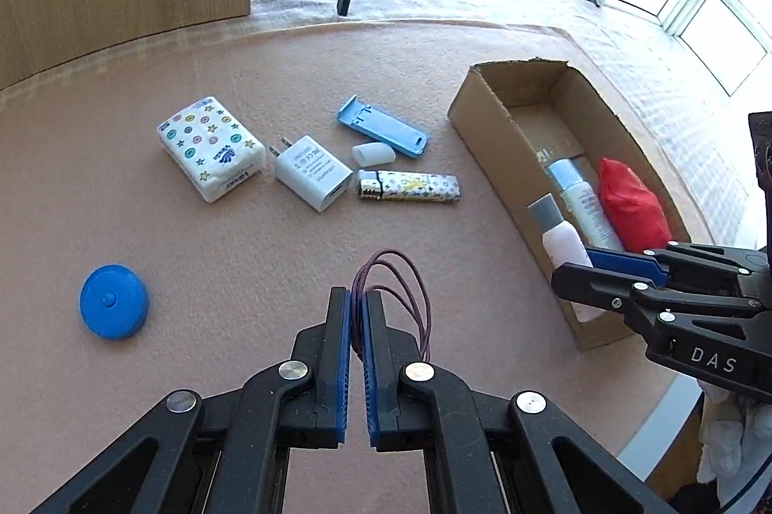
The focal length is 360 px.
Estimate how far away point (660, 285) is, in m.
0.14
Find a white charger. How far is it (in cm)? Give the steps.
Pixel: (305, 167)
Edge pixels: (285, 150), (339, 194)
Size in pixels = √((339 - 285)² + (194 - 150)²) = 70 px
Actual size ≈ 5.1 cm
Distance from the camera = focal length · actual size / size in pixels = 360 · 5.1 / 70 = 26.2 cm
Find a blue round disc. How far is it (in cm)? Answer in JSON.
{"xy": [113, 300], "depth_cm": 18.6}
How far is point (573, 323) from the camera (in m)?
0.24
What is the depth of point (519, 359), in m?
0.23
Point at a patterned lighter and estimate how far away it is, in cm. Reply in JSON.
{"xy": [377, 186], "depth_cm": 26.8}
